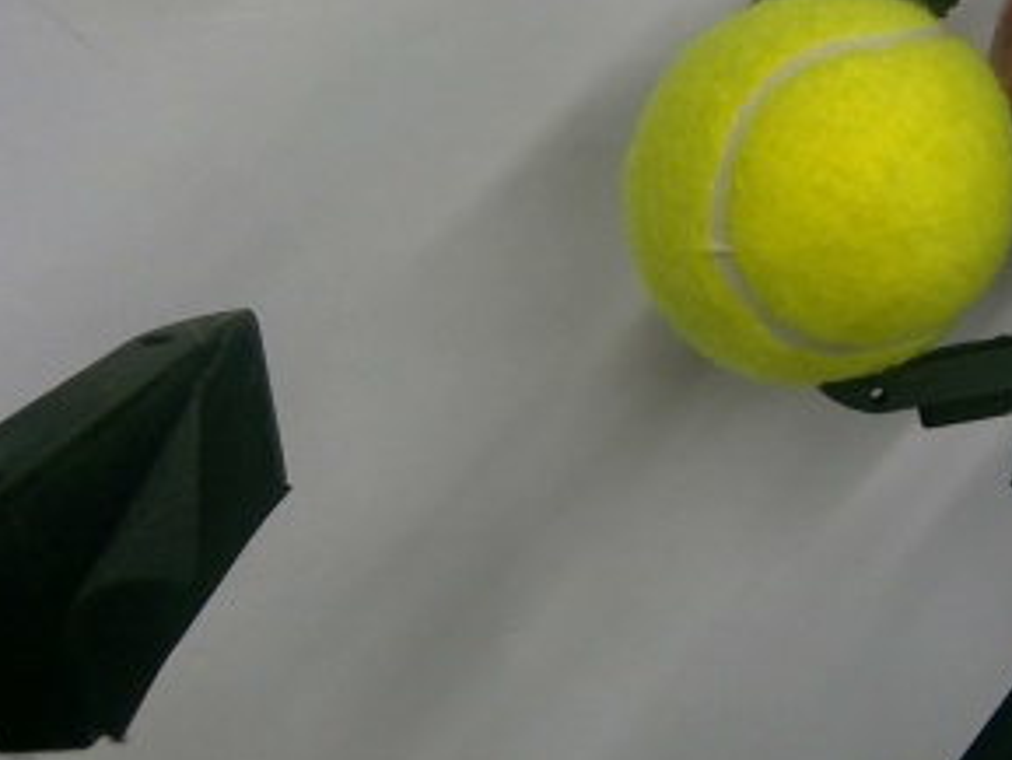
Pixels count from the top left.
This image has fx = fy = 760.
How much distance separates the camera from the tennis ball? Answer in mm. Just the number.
108

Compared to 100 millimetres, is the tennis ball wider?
No.

